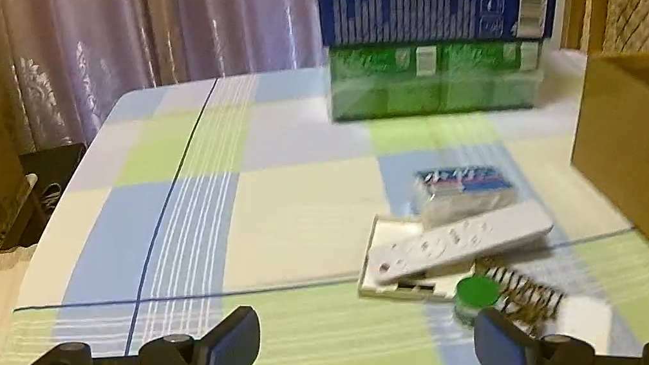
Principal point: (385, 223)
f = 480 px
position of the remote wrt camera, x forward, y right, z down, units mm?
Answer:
(364, 98, 24)
